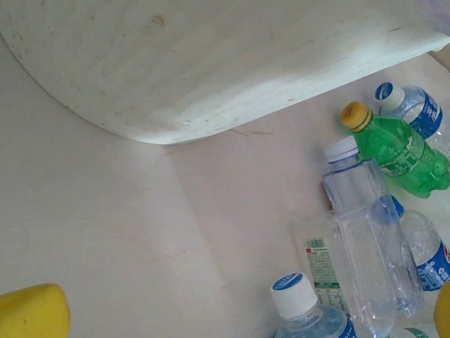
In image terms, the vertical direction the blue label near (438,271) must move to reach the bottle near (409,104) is up.
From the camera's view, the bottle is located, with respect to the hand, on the right.
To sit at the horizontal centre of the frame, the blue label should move left.
